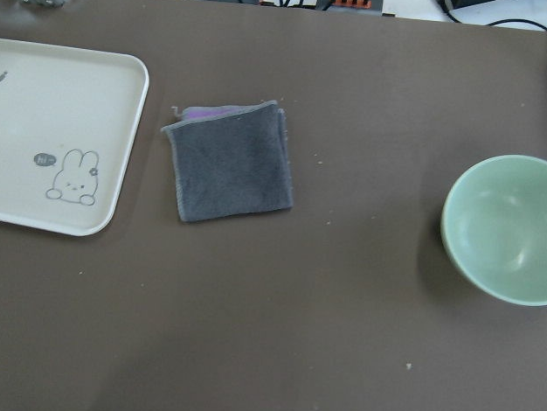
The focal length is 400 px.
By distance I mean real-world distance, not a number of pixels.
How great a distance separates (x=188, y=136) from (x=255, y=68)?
0.115 metres

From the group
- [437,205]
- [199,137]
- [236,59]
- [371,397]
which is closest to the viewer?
[371,397]

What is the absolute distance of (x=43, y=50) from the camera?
50.2cm

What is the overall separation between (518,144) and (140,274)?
0.424 metres

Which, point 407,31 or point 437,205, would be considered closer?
point 437,205

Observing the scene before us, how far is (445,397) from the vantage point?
37.9cm

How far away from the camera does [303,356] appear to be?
39.9 centimetres

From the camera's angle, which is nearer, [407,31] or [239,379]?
[239,379]

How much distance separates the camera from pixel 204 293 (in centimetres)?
42.2

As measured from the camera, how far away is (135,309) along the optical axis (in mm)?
425

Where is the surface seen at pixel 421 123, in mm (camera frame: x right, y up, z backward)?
(162, 89, -440)

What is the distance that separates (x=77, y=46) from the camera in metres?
0.503

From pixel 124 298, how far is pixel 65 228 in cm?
10.2

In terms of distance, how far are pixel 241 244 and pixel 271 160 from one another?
95 mm

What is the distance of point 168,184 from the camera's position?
45.2 cm

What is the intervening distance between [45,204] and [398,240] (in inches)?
15.46

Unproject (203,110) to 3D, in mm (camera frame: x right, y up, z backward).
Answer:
(-79, 107, -456)

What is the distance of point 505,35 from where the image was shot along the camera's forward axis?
0.454 metres

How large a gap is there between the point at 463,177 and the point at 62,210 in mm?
420

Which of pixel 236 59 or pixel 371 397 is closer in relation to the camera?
pixel 371 397

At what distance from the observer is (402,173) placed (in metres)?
0.430

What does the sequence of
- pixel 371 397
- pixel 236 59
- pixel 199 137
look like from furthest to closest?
pixel 236 59, pixel 199 137, pixel 371 397

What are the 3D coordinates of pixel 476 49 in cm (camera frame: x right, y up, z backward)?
(22.9, 17.6, -45.4)
